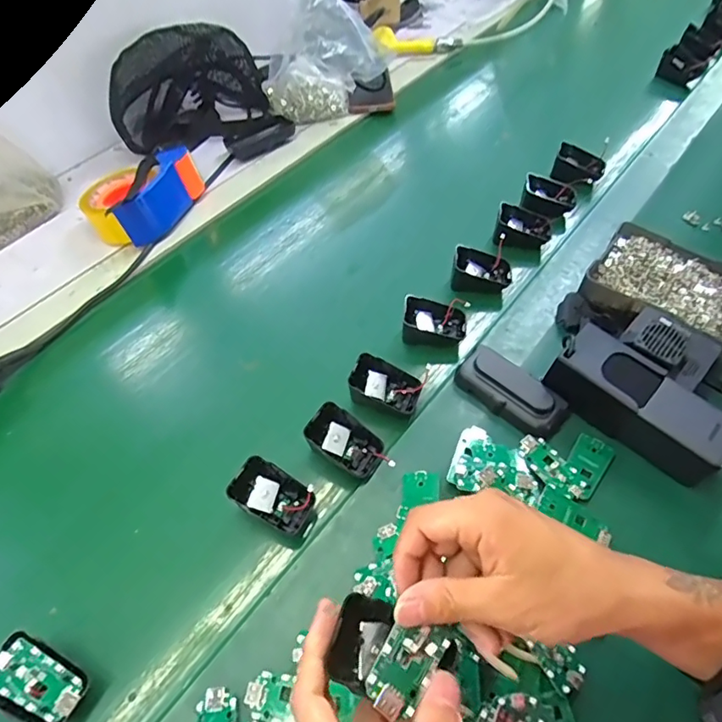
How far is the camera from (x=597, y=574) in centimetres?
25.9

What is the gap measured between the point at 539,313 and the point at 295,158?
479 millimetres

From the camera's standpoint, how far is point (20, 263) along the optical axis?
675 mm

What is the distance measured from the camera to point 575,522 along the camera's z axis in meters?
0.428

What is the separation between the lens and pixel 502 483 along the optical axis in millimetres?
434

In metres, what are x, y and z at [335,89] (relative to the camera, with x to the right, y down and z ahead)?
(-0.041, -0.433, 0.817)

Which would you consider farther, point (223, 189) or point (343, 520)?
point (223, 189)

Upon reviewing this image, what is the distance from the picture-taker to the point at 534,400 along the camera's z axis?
1.560 ft

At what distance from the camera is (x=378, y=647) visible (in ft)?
0.929

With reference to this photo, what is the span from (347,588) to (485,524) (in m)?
0.186

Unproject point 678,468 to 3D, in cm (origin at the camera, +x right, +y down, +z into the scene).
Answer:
(27.6, 9.3, 44.7)

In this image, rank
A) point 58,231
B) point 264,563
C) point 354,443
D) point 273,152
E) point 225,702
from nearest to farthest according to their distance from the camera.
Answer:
point 225,702, point 264,563, point 354,443, point 58,231, point 273,152

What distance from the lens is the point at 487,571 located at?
27.9 cm

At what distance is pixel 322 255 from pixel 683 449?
0.450m

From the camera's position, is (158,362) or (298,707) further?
(158,362)

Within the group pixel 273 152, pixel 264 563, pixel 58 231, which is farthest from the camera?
pixel 273 152

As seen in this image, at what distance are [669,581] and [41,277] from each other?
2.378ft

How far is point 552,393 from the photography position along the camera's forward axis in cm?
48.3

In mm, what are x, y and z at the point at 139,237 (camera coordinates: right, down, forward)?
(-288, -160, 668)

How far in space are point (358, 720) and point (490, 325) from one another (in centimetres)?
39.5

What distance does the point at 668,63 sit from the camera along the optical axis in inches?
34.25

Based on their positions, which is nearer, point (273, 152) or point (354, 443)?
point (354, 443)

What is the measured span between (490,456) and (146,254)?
500 mm
